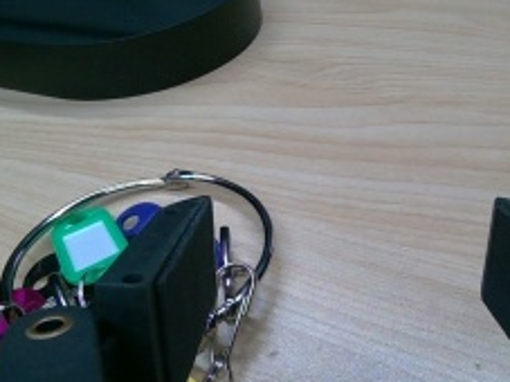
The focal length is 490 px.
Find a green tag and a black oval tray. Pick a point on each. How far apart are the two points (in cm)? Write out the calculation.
Green tag: pixel (88, 241), depth ≈ 16.6 cm
Black oval tray: pixel (75, 21), depth ≈ 31.1 cm
Gap in the image plane ≈ 15.3 cm
Depth gap = 31.1 − 16.6 = 14.5 cm
Total distance = √(gap in the image plane² + depth gap²) = √(15.3² + 14.5²) = 21.1 cm
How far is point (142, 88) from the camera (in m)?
0.244
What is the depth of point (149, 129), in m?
0.225
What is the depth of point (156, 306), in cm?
7.0
